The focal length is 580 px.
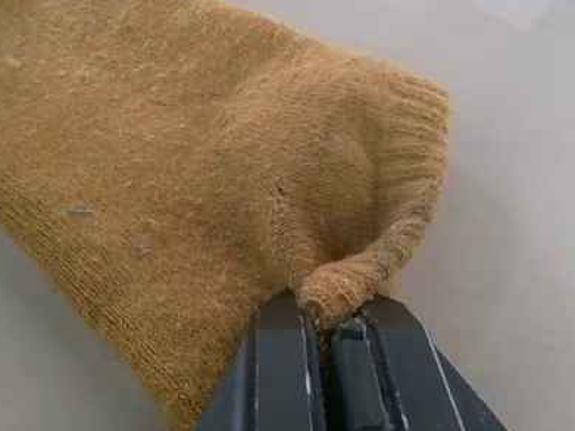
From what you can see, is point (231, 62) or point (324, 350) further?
point (231, 62)

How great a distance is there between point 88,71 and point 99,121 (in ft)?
0.053

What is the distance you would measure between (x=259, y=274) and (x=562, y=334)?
2.50 inches

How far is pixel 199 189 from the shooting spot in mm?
109

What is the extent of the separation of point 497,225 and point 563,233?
0.055 feet

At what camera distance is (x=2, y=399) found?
3.84 inches

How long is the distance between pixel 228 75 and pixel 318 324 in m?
0.065

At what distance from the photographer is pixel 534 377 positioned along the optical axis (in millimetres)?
109

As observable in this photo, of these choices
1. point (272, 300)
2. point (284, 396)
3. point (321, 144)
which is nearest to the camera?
point (284, 396)

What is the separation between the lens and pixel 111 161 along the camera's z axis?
0.113m

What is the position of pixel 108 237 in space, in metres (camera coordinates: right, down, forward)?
(-0.032, 0.004, 0.101)

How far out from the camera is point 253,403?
64 millimetres

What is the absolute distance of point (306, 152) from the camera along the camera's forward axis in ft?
0.352

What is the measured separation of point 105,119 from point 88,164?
0.043 ft

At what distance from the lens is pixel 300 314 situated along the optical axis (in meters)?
0.080

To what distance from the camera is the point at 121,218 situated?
0.104 metres

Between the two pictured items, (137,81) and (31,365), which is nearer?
(31,365)

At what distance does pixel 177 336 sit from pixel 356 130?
5.0 centimetres

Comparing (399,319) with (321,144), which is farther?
(321,144)

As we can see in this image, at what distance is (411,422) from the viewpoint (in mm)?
61

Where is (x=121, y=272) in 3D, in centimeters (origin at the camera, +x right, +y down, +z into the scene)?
(-2.8, 1.0, 9.7)

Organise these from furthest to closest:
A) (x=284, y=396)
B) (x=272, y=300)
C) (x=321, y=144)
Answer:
(x=321, y=144), (x=272, y=300), (x=284, y=396)

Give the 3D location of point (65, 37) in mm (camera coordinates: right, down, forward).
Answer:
(-52, -41, 135)
